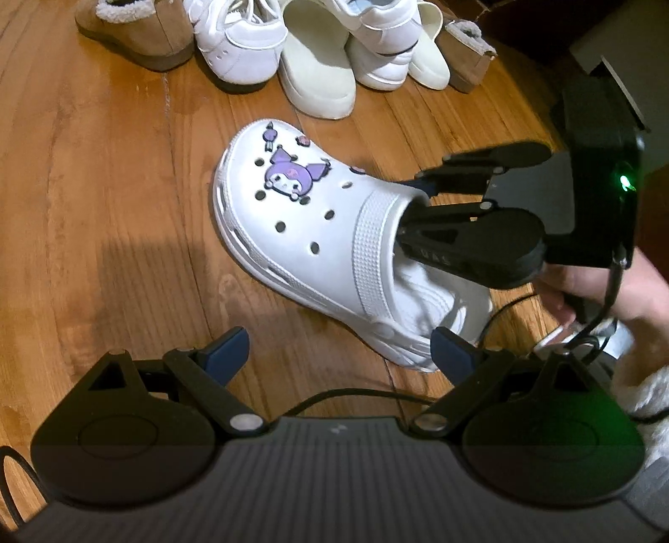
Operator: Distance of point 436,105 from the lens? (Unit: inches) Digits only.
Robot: 17.1
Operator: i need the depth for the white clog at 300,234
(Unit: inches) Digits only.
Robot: 7.9
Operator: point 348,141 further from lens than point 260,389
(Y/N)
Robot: Y.
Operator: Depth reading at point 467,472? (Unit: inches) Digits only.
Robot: 1.8
